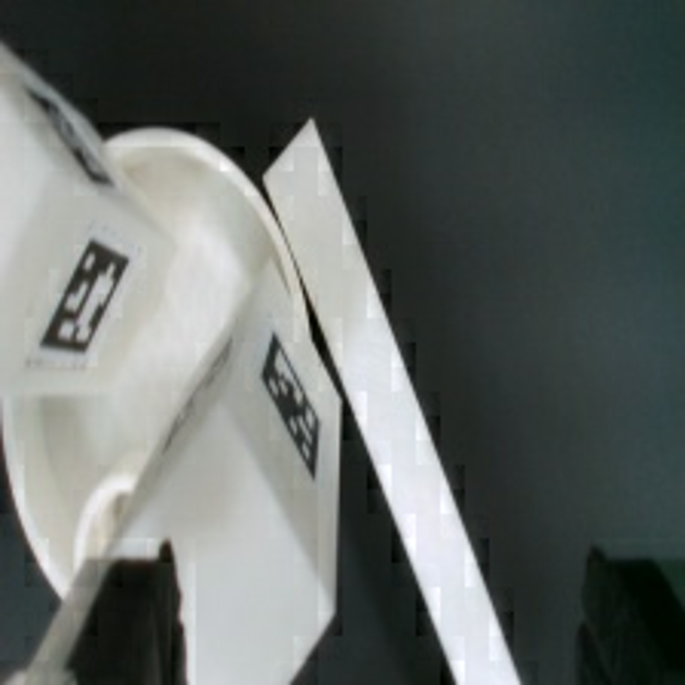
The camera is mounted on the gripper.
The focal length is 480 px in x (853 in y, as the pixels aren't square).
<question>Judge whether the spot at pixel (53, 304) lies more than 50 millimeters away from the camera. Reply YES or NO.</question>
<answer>YES</answer>
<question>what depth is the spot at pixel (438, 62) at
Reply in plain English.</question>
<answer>Looking through the camera, the spot at pixel (438, 62) is about 20 centimeters away.</answer>
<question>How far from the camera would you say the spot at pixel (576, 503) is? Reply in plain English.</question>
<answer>The spot at pixel (576, 503) has a depth from the camera of 22 centimeters.</answer>
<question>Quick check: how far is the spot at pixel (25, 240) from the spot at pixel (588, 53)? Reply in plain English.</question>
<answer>The direct distance between the spot at pixel (25, 240) and the spot at pixel (588, 53) works out to 21 centimeters.</answer>
